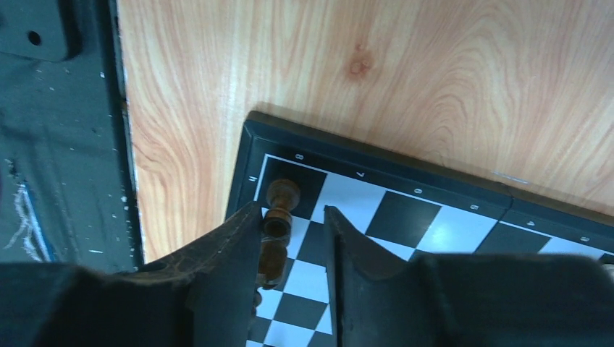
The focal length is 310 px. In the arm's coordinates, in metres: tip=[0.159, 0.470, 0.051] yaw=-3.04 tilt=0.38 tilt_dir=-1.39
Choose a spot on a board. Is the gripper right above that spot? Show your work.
Board: at (425, 209)
Where the gripper would land: (291, 207)
Offset right in the picture ≈ 0.069 m
Offset up in the picture ≈ -0.010 m
Picture right, in the arm's axes = (cos(yaw), sin(yaw)) = (cos(-3.04), sin(-3.04)) = (-0.995, -0.101)
Picture up, in the arm's axes = (-sin(yaw), cos(yaw)) = (0.101, -0.995)
Move = offset right × picture right + offset up × picture up = 0.069 × (-0.995, -0.101) + (-0.010) × (0.101, -0.995) = (-0.070, 0.003) m
Goal = tip + move = (0.159, 0.470) + (-0.070, 0.003) = (0.089, 0.473) m
Length of the move = √((-0.070)² + 0.003²) = 0.070 m
Lined up (within 0.02 m)? 0.070 ≥ 0.02, so no
